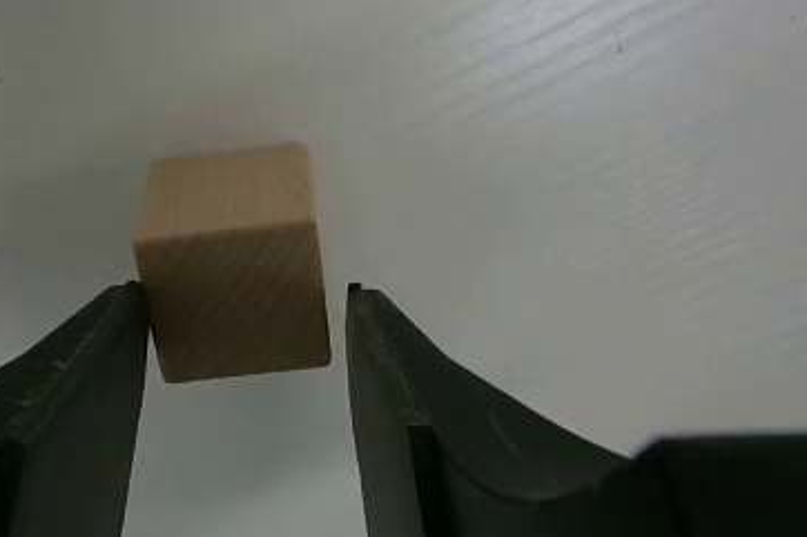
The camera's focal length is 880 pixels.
measured depth of the plain light-tan wood cube near (224, 243): 137 mm.
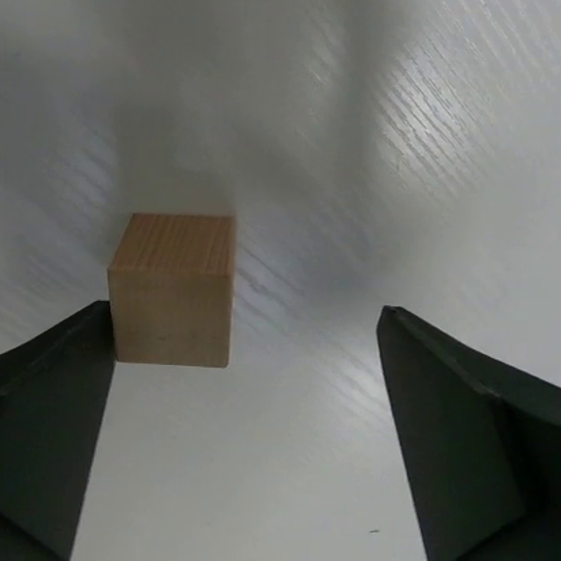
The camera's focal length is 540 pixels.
measured depth of the cube near (172, 267): 127 mm.
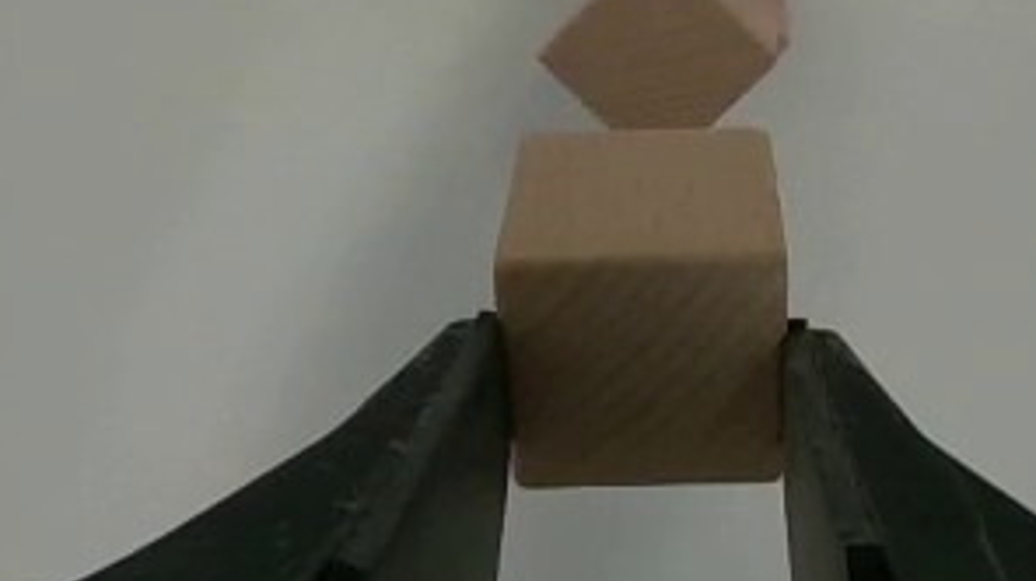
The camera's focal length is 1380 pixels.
measured depth of the plain light-tan wood cube near (642, 239): 145 mm.
